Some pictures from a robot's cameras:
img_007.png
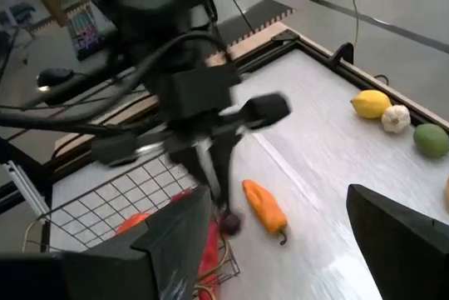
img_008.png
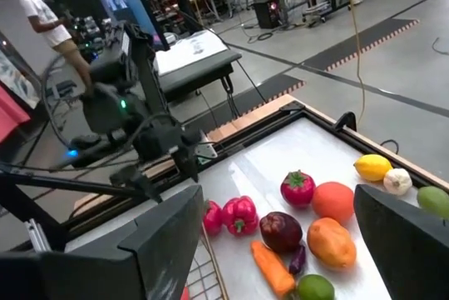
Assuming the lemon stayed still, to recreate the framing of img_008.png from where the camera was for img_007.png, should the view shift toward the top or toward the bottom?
toward the top
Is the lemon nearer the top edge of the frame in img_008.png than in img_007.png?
no
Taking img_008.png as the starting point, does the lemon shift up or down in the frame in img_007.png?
up
